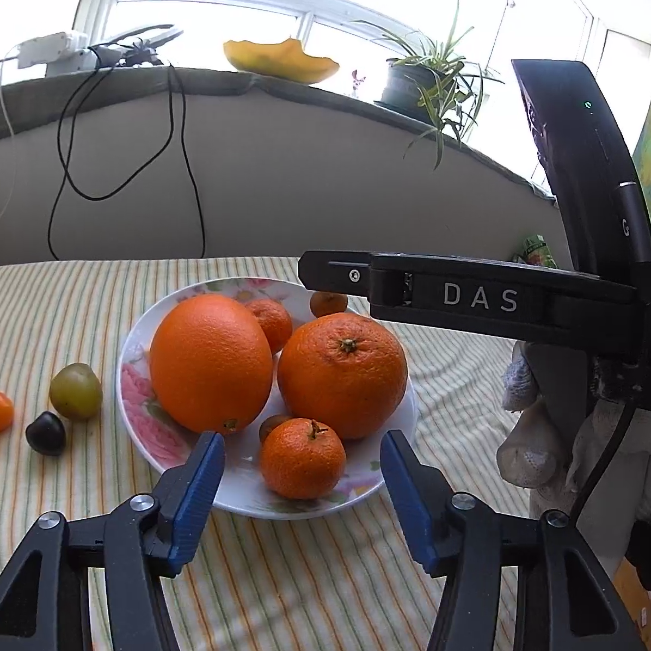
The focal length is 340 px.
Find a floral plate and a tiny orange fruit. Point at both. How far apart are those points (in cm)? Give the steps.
Floral plate: at (165, 444), depth ~ 14.5 cm
Tiny orange fruit: at (301, 454), depth ~ 12.9 cm
Gap in the image plane ~ 6.5 cm
Depth gap = 14.5 - 12.9 = 1.6 cm
Distance = sqrt(gap in the image plane**2 + depth gap**2) = sqrt(6.5**2 + 1.6**2) = 6.7 cm
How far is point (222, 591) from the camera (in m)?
0.120
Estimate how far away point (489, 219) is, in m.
0.621
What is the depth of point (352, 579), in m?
0.137
